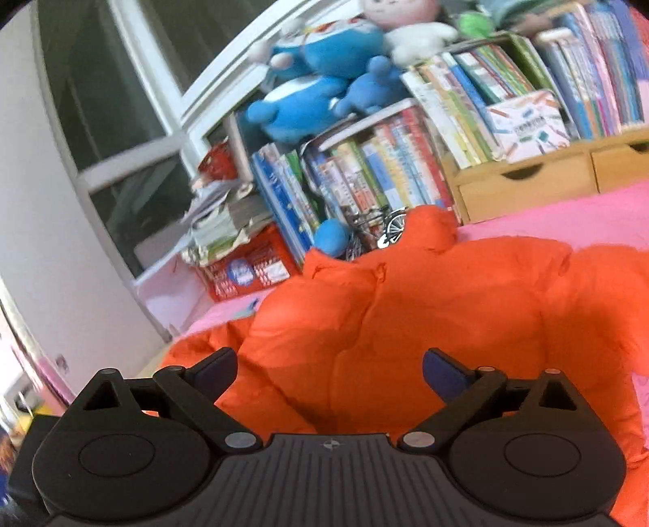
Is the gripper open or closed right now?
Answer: Open
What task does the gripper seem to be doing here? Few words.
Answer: Handling a puffy orange garment
Please determine whether the jacket at (x=405, y=304) is closer to the camera than point (x=532, y=335). True or false?
Answer: False.
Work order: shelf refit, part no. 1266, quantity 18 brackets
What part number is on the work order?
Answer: 1266
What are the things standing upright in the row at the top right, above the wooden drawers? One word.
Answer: Books
